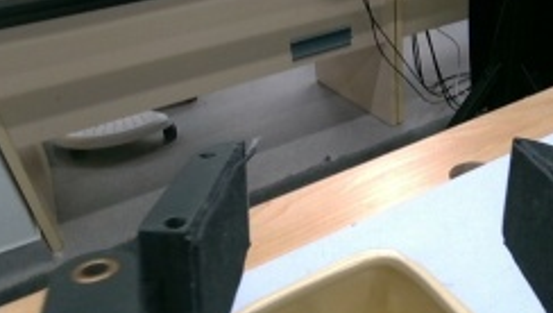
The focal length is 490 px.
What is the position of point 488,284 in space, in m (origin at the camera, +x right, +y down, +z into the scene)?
(0.140, 0.085, 0.314)

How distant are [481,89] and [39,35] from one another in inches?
47.87

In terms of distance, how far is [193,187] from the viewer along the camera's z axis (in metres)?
0.087

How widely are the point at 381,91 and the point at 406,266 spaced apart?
5.411 ft

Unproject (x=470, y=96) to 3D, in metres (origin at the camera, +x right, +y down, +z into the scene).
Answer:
(0.607, -0.188, 1.483)

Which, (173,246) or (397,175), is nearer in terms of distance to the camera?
(173,246)

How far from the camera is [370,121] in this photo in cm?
183.3

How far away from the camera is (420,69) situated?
184.0cm

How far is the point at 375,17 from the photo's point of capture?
1.550 metres

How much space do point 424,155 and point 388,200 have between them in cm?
8.4

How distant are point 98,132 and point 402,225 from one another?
158.9cm

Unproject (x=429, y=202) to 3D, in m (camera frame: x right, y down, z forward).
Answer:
(0.127, 0.038, 0.396)

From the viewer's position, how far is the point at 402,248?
35.6cm

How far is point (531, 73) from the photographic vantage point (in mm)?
1424

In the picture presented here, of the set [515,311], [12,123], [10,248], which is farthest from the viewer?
[10,248]

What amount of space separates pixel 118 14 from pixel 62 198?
27.93 inches

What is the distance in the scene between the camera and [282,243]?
1.344 feet

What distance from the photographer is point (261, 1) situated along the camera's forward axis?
4.549 feet

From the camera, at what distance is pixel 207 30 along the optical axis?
136.8 cm

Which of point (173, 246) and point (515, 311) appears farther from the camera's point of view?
point (515, 311)

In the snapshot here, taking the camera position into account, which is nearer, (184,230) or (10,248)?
(184,230)

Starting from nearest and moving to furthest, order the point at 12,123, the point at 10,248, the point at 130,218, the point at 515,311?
the point at 515,311, the point at 12,123, the point at 10,248, the point at 130,218

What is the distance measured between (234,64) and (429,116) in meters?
0.782
